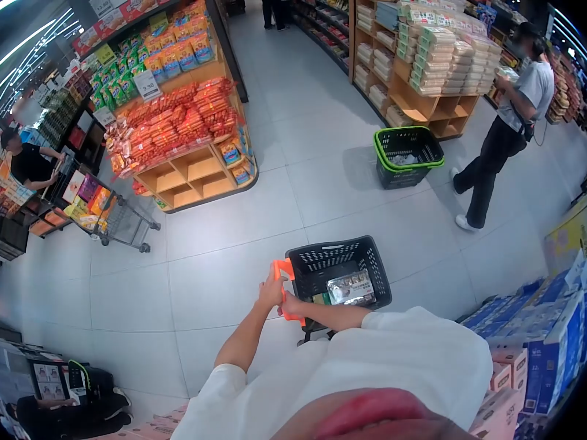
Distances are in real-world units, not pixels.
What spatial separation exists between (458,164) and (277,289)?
204.4 cm

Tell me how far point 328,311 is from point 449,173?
73.99 inches

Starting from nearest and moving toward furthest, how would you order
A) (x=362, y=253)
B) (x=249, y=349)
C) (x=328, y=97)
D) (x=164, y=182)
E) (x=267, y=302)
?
1. (x=249, y=349)
2. (x=267, y=302)
3. (x=362, y=253)
4. (x=164, y=182)
5. (x=328, y=97)

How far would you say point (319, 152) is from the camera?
6.489 feet

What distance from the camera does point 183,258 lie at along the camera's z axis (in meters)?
1.687

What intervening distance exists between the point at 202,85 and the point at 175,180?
2.319 feet

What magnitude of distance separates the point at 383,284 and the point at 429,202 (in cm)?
99.9

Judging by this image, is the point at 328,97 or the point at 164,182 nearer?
the point at 164,182

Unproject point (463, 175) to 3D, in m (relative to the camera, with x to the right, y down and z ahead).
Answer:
(1.622, -0.383, 1.668)

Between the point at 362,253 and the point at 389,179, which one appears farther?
the point at 389,179

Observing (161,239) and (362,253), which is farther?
(161,239)

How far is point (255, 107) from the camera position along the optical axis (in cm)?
225.8

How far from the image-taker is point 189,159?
161.2 centimetres

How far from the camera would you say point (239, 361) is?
1.378 ft

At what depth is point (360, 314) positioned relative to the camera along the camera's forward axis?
50.9cm

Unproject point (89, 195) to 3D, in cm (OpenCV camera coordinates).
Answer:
(-164.8, -17.1, 128.4)

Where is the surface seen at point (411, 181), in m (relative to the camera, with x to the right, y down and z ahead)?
(0.976, -0.300, 1.678)

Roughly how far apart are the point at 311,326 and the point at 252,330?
0.444 m

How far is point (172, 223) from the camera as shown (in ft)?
5.838

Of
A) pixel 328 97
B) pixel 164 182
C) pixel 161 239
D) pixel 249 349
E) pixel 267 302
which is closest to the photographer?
pixel 249 349

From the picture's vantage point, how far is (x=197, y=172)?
155.7 centimetres

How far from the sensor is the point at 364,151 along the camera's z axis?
1.969 meters

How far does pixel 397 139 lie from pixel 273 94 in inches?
58.59
